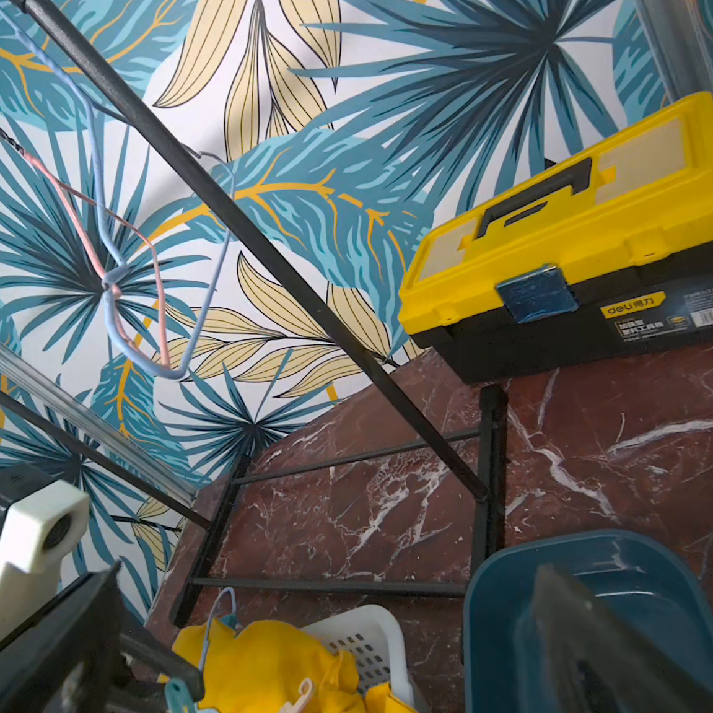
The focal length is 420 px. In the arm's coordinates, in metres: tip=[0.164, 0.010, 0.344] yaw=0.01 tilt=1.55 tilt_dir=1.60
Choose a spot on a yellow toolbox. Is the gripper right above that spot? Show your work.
Yellow toolbox: at (611, 260)
Where the gripper would land: below the picture
Offset right in the picture ≈ 0.184 m
Offset up in the picture ≈ 0.323 m
Picture right, in the arm's axes = (cos(yaw), sin(yaw)) = (cos(0.01), sin(0.01)) = (1.000, 0.010)
Picture up, in the arm's axes = (-sin(yaw), cos(yaw)) = (-0.010, 1.000)
Move = offset right · picture right + offset up · picture up = 0.184 · (1.000, 0.010) + 0.323 · (-0.010, 1.000) = (0.181, 0.325) m
Goal = tip + move = (0.164, 0.010) + (0.181, 0.325) = (0.345, 0.335) m
Distance to move = √(0.181² + 0.325²) = 0.372 m
Lined up (within 0.02 m)? 0.372 ≥ 0.02, so no
